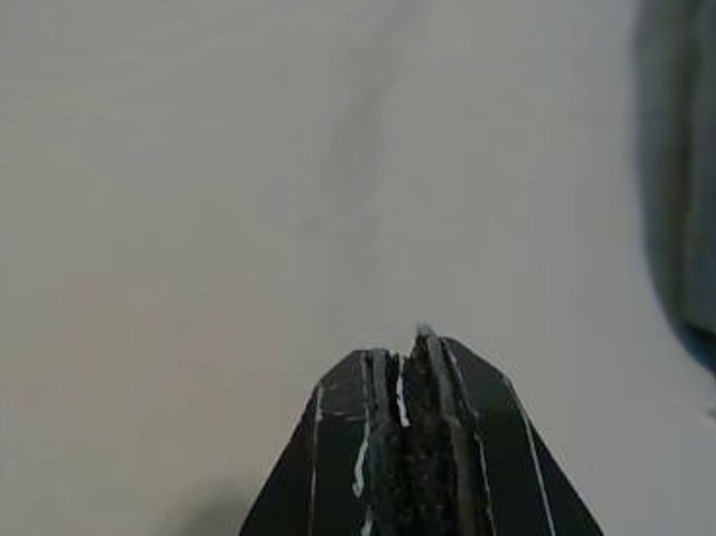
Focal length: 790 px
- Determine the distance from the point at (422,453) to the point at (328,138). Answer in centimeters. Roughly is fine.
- My estimate is 22 cm.
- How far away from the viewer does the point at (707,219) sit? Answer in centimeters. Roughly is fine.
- Around 25 cm.
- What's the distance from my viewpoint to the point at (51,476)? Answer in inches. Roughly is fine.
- I'd estimate 9 in.
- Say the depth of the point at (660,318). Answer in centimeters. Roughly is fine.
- Close to 26 cm.
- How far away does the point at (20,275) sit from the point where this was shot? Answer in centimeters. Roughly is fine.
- The depth is 26 cm.
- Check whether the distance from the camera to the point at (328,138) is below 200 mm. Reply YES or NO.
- NO
